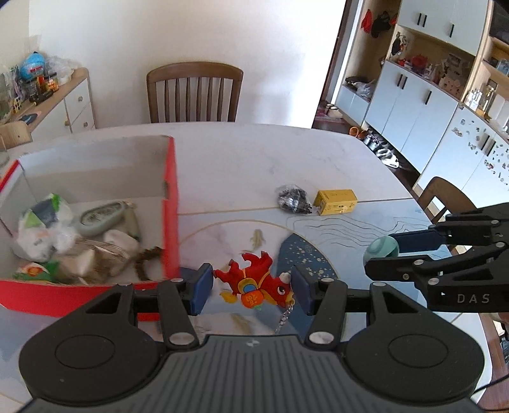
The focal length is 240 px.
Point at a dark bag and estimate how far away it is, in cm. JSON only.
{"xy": [294, 199], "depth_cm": 37.4}
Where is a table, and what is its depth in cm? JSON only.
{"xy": [242, 165], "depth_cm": 45.3}
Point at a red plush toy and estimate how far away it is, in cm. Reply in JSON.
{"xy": [254, 283], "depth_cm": 14.4}
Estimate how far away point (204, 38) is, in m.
0.888
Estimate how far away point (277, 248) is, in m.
0.332
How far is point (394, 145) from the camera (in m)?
2.059
